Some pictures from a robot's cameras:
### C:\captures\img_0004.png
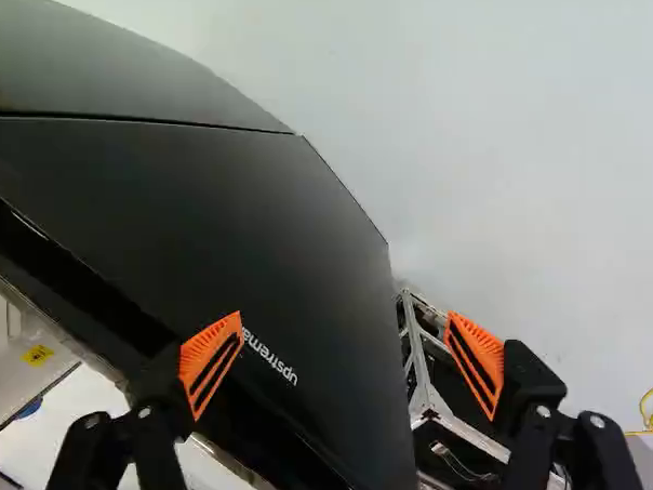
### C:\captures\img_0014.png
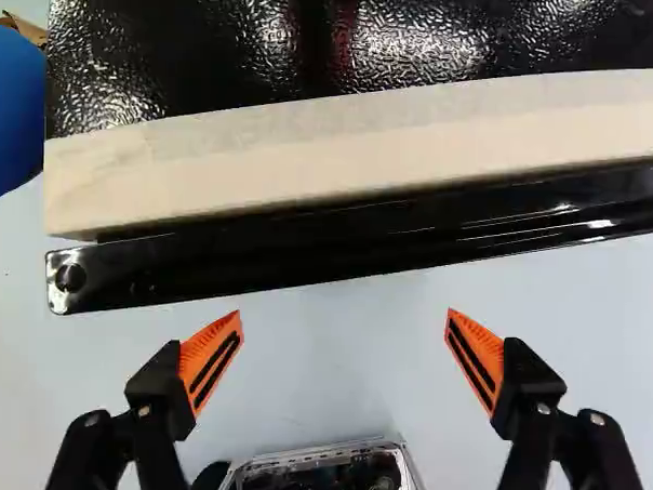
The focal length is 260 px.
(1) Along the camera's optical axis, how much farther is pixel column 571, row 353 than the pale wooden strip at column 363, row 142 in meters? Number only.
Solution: 0.697
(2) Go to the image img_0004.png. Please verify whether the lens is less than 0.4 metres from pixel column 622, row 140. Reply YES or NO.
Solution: NO
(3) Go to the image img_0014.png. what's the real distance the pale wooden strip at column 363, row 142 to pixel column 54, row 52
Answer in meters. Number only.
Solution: 0.195
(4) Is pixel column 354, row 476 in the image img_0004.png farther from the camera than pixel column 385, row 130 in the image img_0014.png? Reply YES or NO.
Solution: YES
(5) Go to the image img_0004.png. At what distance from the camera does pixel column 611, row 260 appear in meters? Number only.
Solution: 0.791
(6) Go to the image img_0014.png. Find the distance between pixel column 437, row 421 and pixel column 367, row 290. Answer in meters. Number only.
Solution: 0.509
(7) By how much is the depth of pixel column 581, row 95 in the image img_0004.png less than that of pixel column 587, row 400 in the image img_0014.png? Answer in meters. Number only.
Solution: 0.138
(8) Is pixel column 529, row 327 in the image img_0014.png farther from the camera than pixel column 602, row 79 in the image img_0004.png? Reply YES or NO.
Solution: YES
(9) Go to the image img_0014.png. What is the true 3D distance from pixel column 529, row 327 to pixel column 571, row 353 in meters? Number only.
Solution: 0.178
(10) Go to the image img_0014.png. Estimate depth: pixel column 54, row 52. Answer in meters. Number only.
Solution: 0.162
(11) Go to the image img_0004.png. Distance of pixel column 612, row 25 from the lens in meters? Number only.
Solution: 0.601
